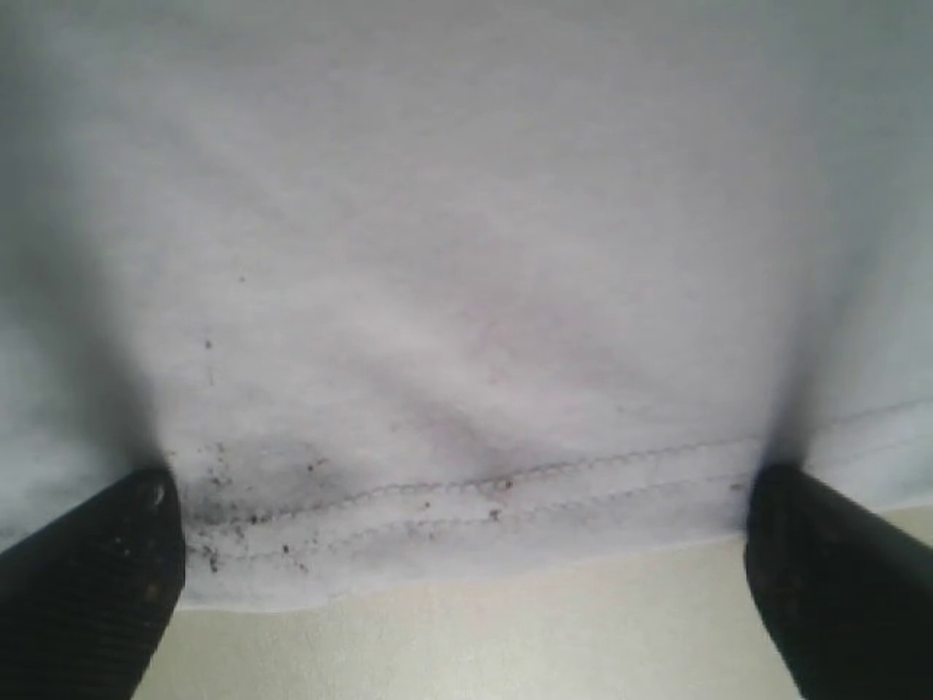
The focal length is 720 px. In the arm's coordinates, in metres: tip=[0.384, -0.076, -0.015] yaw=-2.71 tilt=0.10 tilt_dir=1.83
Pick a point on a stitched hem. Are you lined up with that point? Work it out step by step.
Stitched hem: pixel (481, 503)
Spot straight below the gripper: (473, 519)
Offset right in the picture ≈ 0.001 m
Offset up in the picture ≈ 0.003 m
Picture right, in the arm's axes = (cos(yaw), sin(yaw)) = (cos(-2.71), sin(-2.71)) = (-0.908, -0.418)
Picture up, in the arm's axes = (-sin(yaw), cos(yaw)) = (0.418, -0.908)
Move = offset right * picture right + offset up * picture up = 0.001 * (-0.908, -0.418) + 0.003 * (0.418, -0.908) = (0.000, -0.003) m
Target = tip + move = (0.384, -0.076) + (0.000, -0.003) = (0.384, -0.079) m
Distance to move = sqrt(0.000^2 + (-0.003)^2) = 0.003 m
Lined up (within 0.02 m)? 0.003 < 0.02, so yes
